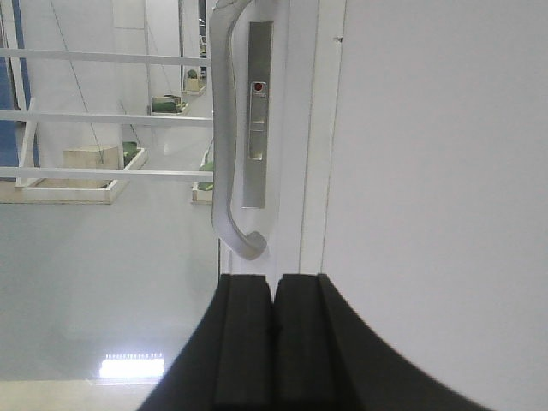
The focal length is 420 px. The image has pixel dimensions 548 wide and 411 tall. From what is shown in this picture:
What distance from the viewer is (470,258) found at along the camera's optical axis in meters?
0.58

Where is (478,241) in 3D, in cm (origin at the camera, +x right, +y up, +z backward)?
(27.1, -6.5, -56.4)

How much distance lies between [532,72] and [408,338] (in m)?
0.39

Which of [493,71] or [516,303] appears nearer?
[493,71]

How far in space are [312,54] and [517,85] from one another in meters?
0.25

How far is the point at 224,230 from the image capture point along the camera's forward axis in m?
0.48

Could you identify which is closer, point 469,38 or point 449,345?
point 469,38

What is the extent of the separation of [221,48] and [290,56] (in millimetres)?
90

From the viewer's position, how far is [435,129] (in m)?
0.52

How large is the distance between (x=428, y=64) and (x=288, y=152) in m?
0.19

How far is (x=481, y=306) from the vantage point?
0.59 m

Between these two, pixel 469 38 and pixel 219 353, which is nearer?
pixel 219 353

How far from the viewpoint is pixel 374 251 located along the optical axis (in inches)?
22.43

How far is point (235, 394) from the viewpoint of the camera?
7.2 centimetres

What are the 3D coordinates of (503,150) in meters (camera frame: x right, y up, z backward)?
(0.284, 0.051, -0.526)

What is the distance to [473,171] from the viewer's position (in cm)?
53.5

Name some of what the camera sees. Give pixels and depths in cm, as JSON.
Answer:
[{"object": "handle", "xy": [224, 129], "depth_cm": 43.9}, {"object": "grey lock plate", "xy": [257, 111], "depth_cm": 49.8}]

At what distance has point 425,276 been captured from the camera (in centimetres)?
58.6
